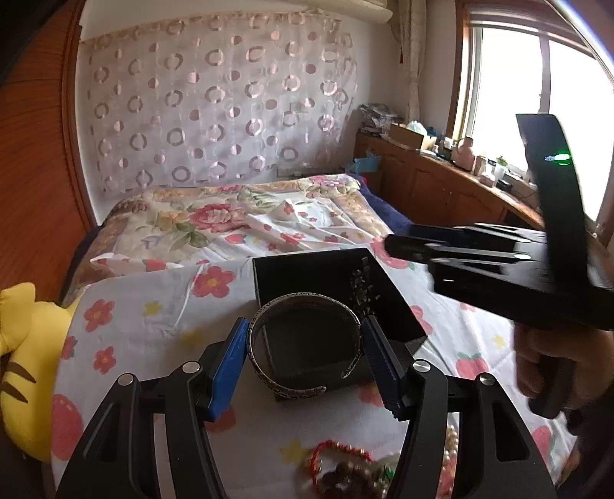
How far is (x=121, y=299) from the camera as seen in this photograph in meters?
0.233

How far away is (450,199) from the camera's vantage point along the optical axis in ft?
4.079

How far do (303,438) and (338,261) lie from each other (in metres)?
0.178

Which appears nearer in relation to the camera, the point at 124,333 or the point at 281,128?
the point at 124,333

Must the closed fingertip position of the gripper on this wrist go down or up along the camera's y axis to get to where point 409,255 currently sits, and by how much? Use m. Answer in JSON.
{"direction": "up", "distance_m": 0.039}

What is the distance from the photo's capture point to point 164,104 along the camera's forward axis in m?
1.232

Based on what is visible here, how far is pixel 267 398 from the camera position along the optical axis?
0.571ft

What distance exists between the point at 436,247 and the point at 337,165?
2.092 m

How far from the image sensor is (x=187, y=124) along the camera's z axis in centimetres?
141.5

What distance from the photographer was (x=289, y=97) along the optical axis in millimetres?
1562

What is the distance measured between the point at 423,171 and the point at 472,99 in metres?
0.900

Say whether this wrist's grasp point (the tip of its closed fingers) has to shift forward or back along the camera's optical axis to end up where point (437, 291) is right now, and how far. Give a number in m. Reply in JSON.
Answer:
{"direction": "back", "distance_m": 0.022}

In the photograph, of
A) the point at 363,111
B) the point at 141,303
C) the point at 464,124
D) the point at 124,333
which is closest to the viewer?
the point at 124,333

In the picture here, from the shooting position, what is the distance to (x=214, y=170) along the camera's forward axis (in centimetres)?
173.2

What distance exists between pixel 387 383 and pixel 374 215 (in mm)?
1042

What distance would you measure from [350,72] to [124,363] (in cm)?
229.5

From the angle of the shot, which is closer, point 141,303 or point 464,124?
point 141,303

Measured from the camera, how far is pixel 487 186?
3.369ft

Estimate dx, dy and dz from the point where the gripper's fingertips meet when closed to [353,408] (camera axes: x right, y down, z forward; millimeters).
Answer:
(40, 91, 41)

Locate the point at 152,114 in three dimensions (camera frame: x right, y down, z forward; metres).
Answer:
(-1.157, -1.106, 1.236)

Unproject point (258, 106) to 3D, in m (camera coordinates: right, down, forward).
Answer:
(-0.378, -1.212, 1.539)

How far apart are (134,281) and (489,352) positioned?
471 millimetres

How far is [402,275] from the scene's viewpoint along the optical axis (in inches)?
12.30

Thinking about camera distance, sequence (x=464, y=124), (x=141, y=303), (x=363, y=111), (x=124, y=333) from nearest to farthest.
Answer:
(x=124, y=333), (x=141, y=303), (x=464, y=124), (x=363, y=111)

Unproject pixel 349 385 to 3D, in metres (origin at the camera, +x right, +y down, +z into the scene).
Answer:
(0.037, 0.108, 0.183)

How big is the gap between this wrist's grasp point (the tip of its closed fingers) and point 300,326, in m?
0.102

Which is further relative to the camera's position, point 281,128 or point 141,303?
point 281,128
